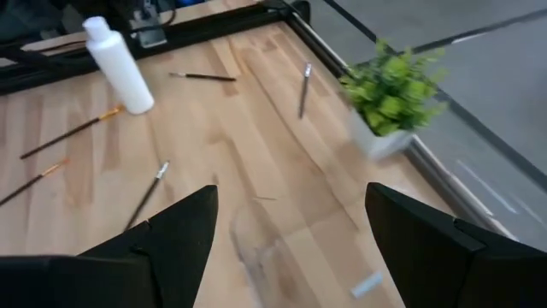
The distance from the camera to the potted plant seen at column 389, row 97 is 302 millimetres.
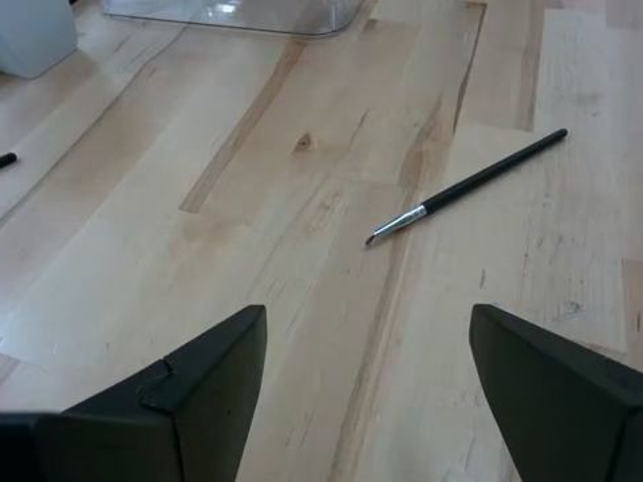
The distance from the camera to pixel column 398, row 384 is 164 millimetres.
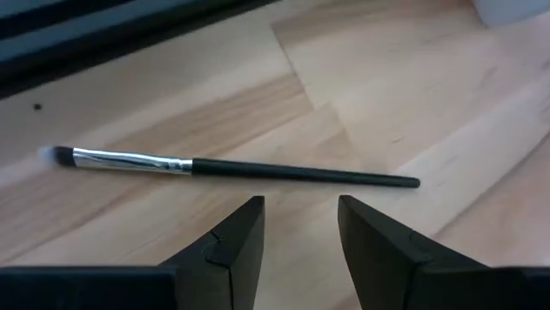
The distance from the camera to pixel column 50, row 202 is 100 millimetres.
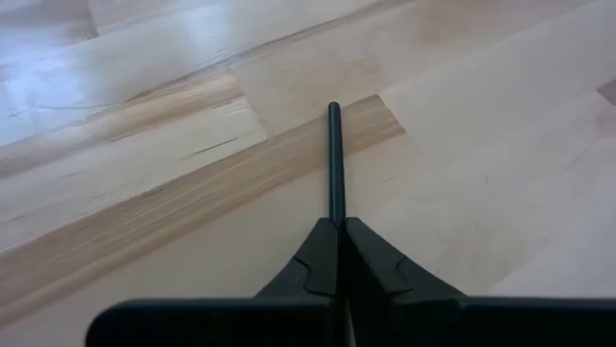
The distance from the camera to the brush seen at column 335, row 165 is 104 millimetres.
